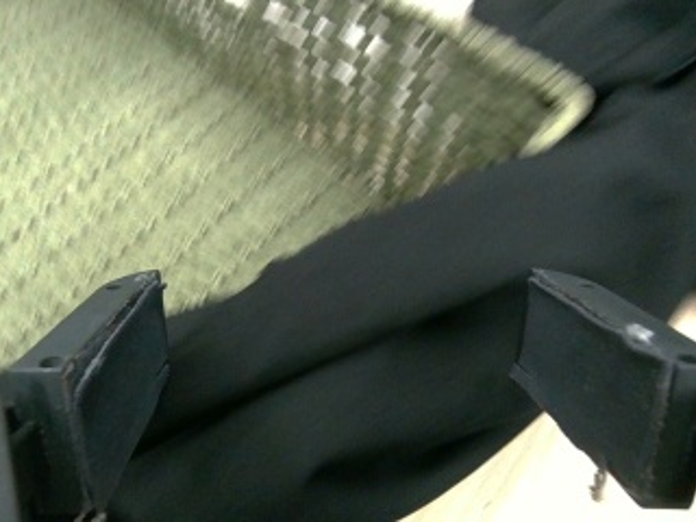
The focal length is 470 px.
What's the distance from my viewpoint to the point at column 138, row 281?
roughly 0.090 m
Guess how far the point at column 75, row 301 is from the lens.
roughly 0.226 m
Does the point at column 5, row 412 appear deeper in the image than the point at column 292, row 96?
no
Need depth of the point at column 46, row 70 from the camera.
roughly 0.284 m
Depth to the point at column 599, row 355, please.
roughly 0.079 m
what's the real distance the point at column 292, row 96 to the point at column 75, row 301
roughly 0.156 m
